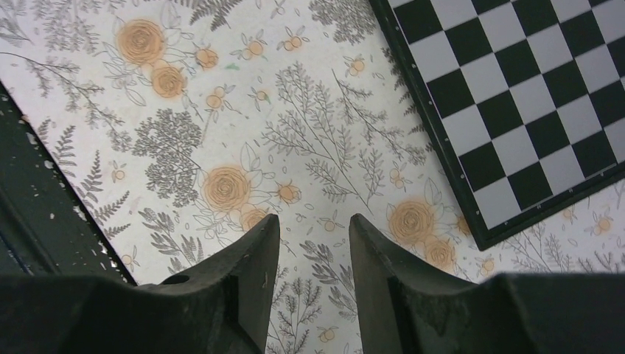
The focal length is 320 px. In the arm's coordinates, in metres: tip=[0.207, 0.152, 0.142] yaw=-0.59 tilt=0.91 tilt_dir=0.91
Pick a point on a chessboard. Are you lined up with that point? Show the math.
Chessboard: at (513, 64)
Spot straight below the gripper: (300, 205)
Error right in the picture ≈ 0.193 m
Error up in the picture ≈ 0.128 m
Picture right, in the arm's axes = (cos(yaw), sin(yaw)) = (cos(-0.59), sin(-0.59)) = (0.831, -0.556)
Picture up, in the arm's axes = (-sin(yaw), cos(yaw)) = (0.556, 0.831)
Move = error right · picture right + error up · picture up = 0.193 · (0.831, -0.556) + 0.128 · (0.556, 0.831) = (0.232, -0.001) m
Target = tip + move = (0.207, 0.152) + (0.232, -0.001) = (0.439, 0.151) m
Distance to move = √(0.232² + (-0.001)²) = 0.232 m
Lined up (within 0.02 m)? 0.232 ≥ 0.02, so no
